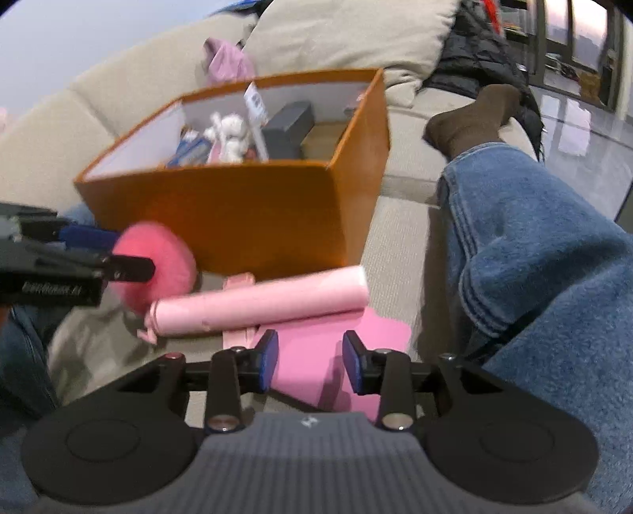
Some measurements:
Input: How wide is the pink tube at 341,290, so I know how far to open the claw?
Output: Around 1.0 inches.
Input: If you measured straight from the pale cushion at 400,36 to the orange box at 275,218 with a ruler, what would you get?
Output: Around 18.8 inches.
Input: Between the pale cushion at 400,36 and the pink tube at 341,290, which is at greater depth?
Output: The pale cushion.
